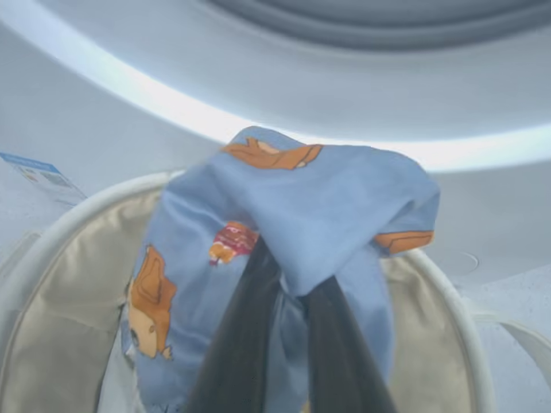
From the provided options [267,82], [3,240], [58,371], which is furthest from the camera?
[3,240]

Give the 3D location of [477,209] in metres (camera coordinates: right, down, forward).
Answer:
(0.141, 0.002, 0.190)

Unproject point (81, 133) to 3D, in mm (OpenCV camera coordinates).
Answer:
(-153, -58, 229)

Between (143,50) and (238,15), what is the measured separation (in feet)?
0.208

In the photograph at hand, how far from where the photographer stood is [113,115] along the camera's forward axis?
202mm

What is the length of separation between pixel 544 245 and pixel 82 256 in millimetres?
370

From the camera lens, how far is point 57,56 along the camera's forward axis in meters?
0.169

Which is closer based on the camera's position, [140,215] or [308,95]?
[308,95]

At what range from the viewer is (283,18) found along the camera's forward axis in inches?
5.35

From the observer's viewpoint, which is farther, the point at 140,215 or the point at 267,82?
the point at 140,215

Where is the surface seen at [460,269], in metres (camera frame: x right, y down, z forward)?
(0.196, 0.068, 0.291)

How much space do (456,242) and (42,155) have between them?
0.392 meters

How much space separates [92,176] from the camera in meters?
0.291

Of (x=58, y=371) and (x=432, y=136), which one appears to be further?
(x=58, y=371)

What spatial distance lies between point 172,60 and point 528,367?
0.570 metres

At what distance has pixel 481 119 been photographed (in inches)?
5.89

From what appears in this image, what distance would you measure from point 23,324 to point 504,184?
320 mm

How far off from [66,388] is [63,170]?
0.199m

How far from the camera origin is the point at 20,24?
0.156m

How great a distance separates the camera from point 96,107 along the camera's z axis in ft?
0.653

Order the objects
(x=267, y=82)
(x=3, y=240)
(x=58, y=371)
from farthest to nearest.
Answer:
(x=3, y=240)
(x=58, y=371)
(x=267, y=82)

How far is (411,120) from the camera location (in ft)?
0.537

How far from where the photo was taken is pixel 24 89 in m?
0.196
